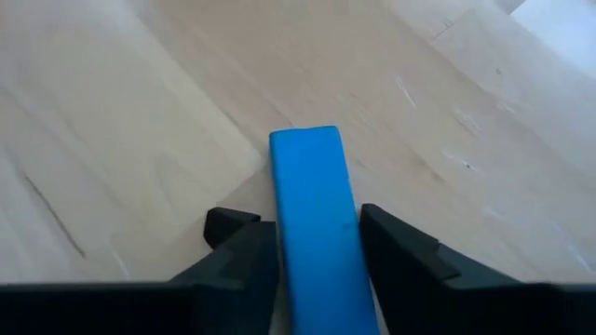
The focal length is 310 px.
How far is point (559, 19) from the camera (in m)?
0.13
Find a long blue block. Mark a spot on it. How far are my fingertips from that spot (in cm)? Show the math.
Where the fingertips would meet: pixel (326, 220), depth ≈ 10.9 cm
Long blue block: pixel (331, 306), depth ≈ 8.3 cm
Forward = object depth − fingertip depth = 8.3 − 10.9 = -2.6 cm
Right of the fingertips ≈ -0.1 cm
Down from the fingertips ≈ 1.9 cm
Total distance = √(forward² + right² + down²) = √((-2.6)² + (-0.1)² + 1.9²) = 3.2 cm
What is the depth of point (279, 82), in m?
0.11
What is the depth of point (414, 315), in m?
0.07
